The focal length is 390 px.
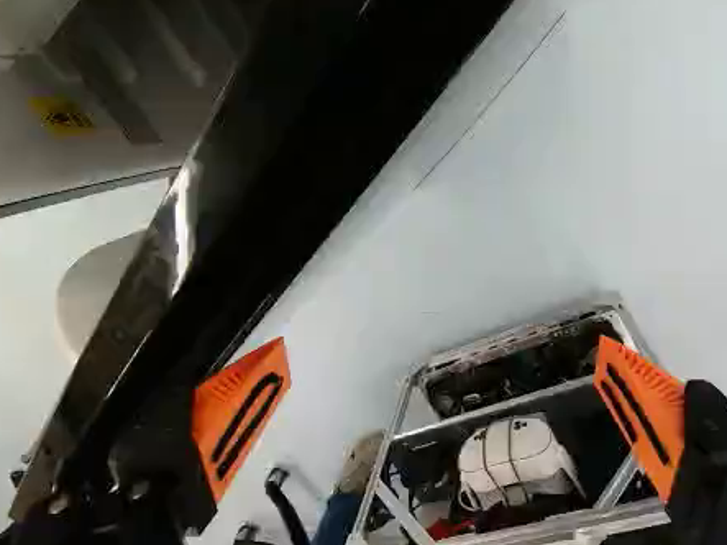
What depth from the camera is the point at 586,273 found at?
2.789 feet

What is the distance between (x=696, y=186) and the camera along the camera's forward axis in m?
0.705

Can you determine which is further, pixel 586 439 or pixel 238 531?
pixel 238 531

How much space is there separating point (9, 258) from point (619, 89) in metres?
1.751

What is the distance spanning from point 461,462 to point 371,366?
536 mm

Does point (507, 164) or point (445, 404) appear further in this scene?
point (445, 404)

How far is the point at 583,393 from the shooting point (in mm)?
630

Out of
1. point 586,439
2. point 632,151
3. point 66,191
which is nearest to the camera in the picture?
point 66,191

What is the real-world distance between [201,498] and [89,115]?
11.85 inches

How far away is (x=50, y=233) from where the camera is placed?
1285 millimetres

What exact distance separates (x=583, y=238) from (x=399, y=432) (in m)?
0.597

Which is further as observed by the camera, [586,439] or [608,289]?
[608,289]

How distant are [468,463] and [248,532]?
1.396m

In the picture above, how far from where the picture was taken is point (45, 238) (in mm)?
1299

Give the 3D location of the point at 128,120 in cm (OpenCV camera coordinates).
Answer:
(-18.3, -12.1, 34.4)

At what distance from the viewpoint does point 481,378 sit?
932 mm

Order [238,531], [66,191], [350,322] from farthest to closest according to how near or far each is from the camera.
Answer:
[238,531] > [350,322] > [66,191]

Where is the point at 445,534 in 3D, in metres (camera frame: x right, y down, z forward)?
(0.136, 0.433, 0.637)

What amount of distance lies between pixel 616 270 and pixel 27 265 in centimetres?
168.6

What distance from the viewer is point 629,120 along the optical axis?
2.313 ft

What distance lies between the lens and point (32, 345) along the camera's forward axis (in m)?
1.519

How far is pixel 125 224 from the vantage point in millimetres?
1192

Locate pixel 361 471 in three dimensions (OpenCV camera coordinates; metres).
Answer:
(0.001, 0.610, 1.227)
